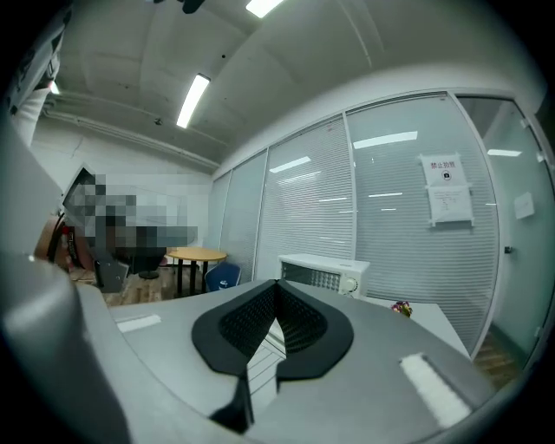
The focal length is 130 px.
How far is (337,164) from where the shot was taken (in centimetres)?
103.0

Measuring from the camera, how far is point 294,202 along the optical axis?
1285mm

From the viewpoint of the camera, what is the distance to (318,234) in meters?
1.052

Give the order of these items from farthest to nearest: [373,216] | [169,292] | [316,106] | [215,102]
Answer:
1. [215,102]
2. [169,292]
3. [316,106]
4. [373,216]

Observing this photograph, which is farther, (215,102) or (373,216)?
(215,102)

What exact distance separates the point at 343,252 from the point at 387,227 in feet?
1.142

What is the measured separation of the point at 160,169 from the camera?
246.5 centimetres

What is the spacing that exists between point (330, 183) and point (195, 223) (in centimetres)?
319.2

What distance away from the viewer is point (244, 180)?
6.645ft

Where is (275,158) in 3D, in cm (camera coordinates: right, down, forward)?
(-4.7, -78.1, 161.3)

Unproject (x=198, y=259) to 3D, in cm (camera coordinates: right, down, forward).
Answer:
(-96.2, 49.4, 137.5)

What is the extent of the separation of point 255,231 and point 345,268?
129.4 centimetres

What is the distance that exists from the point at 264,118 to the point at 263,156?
35.92 inches

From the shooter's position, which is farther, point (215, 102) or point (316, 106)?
point (215, 102)

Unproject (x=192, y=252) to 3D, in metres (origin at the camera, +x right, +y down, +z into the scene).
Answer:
(-1.243, 0.495, 1.640)

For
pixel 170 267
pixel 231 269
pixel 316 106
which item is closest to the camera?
pixel 231 269

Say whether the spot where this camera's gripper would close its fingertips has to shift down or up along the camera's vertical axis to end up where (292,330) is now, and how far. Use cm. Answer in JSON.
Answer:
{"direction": "down", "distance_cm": 3.1}

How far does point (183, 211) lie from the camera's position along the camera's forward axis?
2786mm

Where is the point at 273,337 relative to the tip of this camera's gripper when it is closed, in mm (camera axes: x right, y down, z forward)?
(-11, 347, 241)

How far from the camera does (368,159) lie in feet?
2.785

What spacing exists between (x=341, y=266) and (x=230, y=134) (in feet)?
12.246

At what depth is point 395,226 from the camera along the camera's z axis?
68.0cm

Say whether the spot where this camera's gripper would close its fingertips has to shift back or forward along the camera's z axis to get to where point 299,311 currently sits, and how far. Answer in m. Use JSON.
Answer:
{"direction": "back", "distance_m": 0.032}

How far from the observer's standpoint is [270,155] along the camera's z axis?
5.583ft

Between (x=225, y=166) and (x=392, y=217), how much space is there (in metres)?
3.143

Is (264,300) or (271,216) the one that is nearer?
(264,300)

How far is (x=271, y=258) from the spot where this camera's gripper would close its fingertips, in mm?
1308
